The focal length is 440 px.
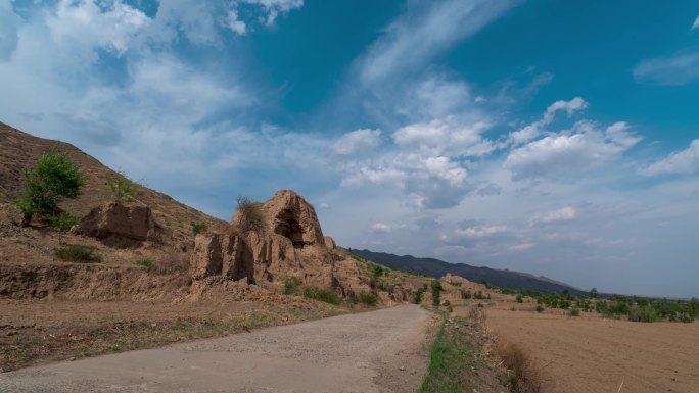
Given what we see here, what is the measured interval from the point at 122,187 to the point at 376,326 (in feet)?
93.1

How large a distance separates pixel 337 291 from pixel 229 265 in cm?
1209

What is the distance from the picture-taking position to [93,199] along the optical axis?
41.4 metres

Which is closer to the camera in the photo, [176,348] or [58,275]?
[176,348]

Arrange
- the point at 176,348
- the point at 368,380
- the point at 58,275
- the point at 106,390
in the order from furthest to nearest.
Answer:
1. the point at 58,275
2. the point at 176,348
3. the point at 368,380
4. the point at 106,390

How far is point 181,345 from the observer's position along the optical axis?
10430 mm

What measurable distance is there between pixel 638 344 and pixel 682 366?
22.1ft

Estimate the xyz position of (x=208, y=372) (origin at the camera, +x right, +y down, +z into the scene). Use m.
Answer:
(-2.45, 3.06, 7.71)

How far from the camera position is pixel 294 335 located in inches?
542

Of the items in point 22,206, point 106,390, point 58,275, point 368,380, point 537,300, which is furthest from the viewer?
point 537,300

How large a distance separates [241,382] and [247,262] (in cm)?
1845

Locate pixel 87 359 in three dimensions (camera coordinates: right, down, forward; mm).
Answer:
(-4913, 3064, 8289)

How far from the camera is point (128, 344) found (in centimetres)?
1000

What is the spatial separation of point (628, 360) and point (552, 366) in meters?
4.38

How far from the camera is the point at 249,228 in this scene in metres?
35.5

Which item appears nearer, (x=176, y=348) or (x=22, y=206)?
(x=176, y=348)

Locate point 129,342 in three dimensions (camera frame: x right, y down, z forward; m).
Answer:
(-5.08, 3.37, 10.20)

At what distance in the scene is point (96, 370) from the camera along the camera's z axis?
7.36m

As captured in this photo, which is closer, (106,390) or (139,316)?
(106,390)

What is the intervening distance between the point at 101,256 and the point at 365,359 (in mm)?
18545

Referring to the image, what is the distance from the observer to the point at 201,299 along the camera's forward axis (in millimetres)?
19688

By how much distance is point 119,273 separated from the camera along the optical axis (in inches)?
762

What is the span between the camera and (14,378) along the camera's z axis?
661 centimetres
